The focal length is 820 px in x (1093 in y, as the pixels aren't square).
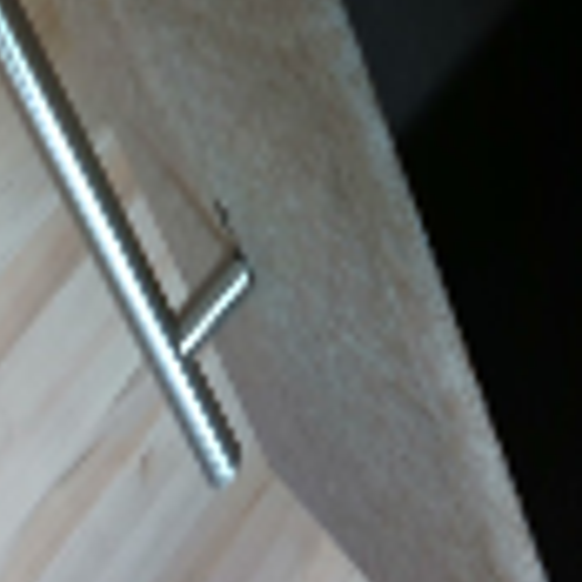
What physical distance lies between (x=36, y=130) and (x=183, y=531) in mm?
438

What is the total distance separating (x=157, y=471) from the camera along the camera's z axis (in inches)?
22.86

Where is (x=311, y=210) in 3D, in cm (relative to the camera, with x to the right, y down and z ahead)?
(0.4, -1.2, 15.9)

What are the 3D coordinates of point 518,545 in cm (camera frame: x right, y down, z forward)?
(4.3, 3.6, 16.2)

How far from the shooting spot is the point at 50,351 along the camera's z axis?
0.525 m

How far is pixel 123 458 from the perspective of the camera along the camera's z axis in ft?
1.855

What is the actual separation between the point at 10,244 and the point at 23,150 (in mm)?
44

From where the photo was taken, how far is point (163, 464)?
0.582 meters

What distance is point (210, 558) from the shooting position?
24.26 inches

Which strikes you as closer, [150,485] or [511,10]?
[511,10]

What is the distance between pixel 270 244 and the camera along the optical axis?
193mm

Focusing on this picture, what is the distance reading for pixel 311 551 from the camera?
26.05 inches

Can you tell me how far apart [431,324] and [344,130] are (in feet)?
0.096

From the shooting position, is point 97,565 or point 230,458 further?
point 97,565

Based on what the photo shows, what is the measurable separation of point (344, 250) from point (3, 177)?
380 mm

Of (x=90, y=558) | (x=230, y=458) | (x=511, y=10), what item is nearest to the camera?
(x=230, y=458)

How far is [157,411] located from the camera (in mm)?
568

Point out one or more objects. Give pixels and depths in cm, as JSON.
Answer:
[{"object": "top drawer", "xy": [311, 183], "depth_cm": 15.2}]
